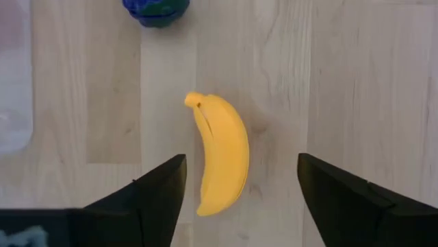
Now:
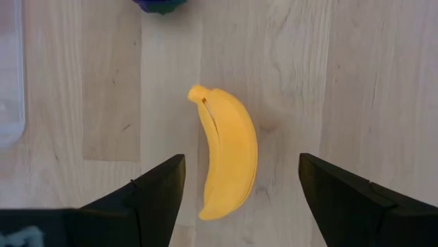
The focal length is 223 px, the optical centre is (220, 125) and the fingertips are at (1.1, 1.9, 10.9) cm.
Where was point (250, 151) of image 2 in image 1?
[243, 151]
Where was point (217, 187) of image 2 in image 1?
[213, 184]
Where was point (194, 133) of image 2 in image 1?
[190, 135]
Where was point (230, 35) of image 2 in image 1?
[222, 45]
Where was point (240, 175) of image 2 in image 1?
[233, 172]
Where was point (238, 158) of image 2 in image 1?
[231, 156]
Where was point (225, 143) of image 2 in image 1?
[219, 143]
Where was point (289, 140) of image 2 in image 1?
[278, 140]
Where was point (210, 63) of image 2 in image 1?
[204, 71]
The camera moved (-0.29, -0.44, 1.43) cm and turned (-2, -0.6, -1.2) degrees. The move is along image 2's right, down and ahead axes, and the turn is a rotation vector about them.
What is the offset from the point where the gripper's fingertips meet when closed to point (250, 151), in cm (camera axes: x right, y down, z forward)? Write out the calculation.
In image 1: (243, 151)
Lens distortion: small
Without the rotation = (243, 151) rotated by (2, 0.6, 1.2) degrees = (245, 144)
Disparity in y = 144 - 151 = -7 px, too small to triangulate
Depth by eye: about 14.4 cm
Right of the camera = (x - centre x) * depth / focal length = (250 - 220) * 14.4 / 223 = 1.9 cm
Down from the camera = (y - centre y) * depth / focal length = (151 - 125) * 14.4 / 223 = 1.7 cm
Offset = (right, down, depth) - fingertips = (1.9, 1.7, 14.4) - (1.1, 1.9, 10.9) = (0.8, -0.2, 3.5) cm
Would closing now pinch that exact spot? no
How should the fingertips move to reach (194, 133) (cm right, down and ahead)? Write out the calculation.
In image 1: (190, 135)
Lens distortion: small
Without the rotation = (190, 135) rotated by (2, 0.6, 1.2) degrees = (192, 127)
Disparity in y = 127 - 133 = -6 px, too small to triangulate
Depth by eye: about 17.2 cm
Right of the camera = (x - centre x) * depth / focal length = (194 - 220) * 17.2 / 223 = -2.0 cm
Down from the camera = (y - centre y) * depth / focal length = (133 - 125) * 17.2 / 223 = 0.6 cm
Offset = (right, down, depth) - fingertips = (-2.0, 0.6, 17.2) - (1.1, 1.9, 10.9) = (-3.1, -1.3, 6.3) cm
Would closing now pinch that exact spot? no
